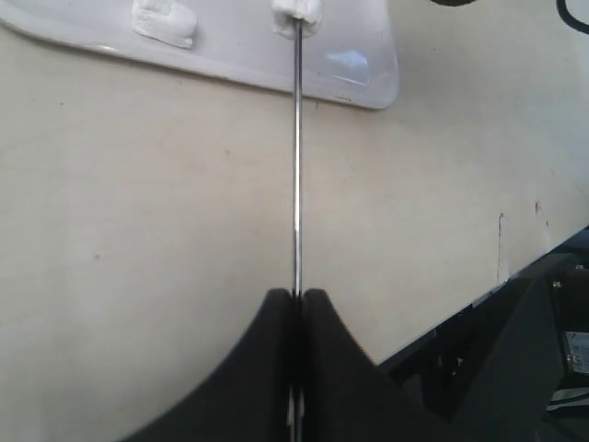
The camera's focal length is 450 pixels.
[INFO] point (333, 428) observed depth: 6.1 cm
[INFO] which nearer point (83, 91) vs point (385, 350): Point (83, 91)
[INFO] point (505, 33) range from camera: 54.5 cm
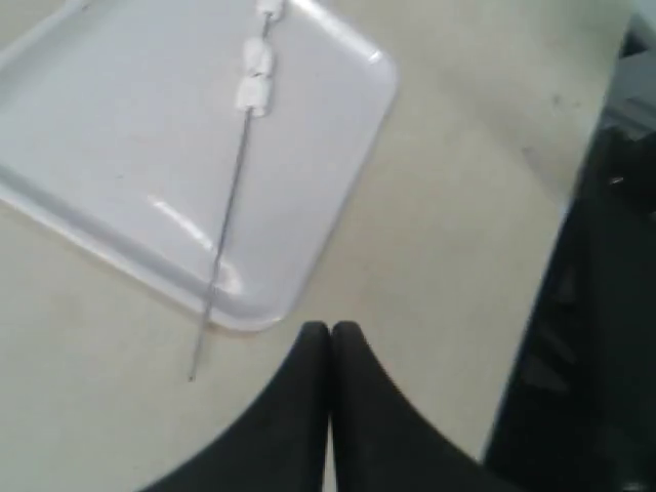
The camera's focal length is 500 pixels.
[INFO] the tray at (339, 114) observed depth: 39.5 cm
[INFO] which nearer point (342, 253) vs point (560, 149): Point (342, 253)
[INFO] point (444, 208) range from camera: 40.6 cm
